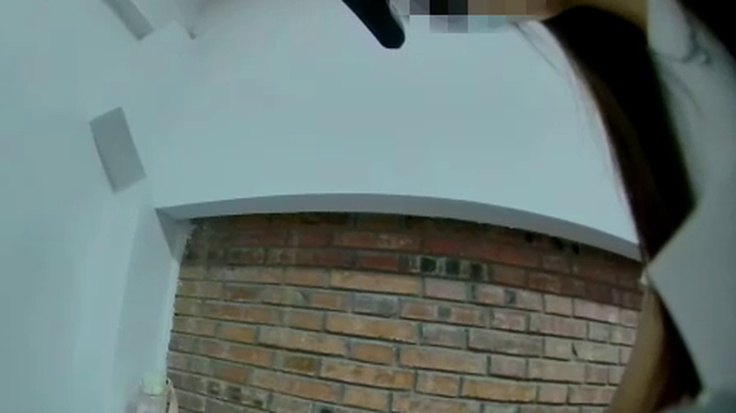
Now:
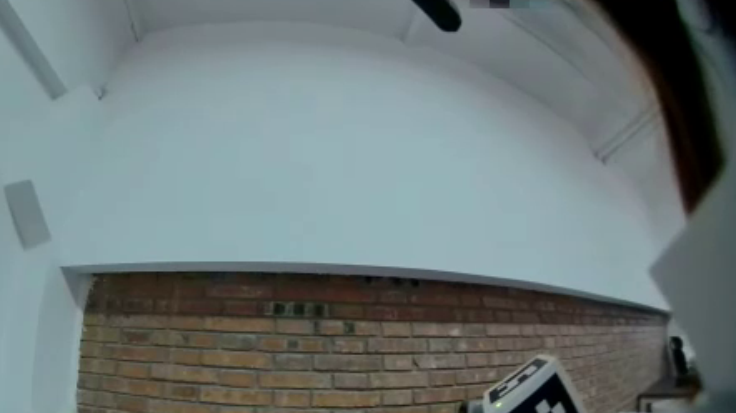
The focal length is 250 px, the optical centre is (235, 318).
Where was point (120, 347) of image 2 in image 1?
[222, 304]
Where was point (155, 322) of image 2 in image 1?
[267, 275]
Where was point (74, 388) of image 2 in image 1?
[164, 350]
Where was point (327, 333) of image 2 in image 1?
[485, 302]
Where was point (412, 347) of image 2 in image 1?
[572, 330]
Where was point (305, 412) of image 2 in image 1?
[451, 402]
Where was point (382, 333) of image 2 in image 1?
[544, 309]
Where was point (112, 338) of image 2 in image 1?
[213, 294]
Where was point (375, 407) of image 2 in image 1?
[529, 403]
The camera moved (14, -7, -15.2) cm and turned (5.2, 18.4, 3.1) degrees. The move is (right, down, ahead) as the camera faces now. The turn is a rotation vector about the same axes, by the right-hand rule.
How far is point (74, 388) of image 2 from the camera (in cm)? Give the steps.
Same point in image 1: (164, 350)
Lens distortion: too large to triangulate
Estimated depth ≈ 83.7 cm
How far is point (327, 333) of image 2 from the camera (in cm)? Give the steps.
Same point in image 1: (485, 302)
Lens distortion: too large to triangulate
Estimated depth ≈ 80.9 cm
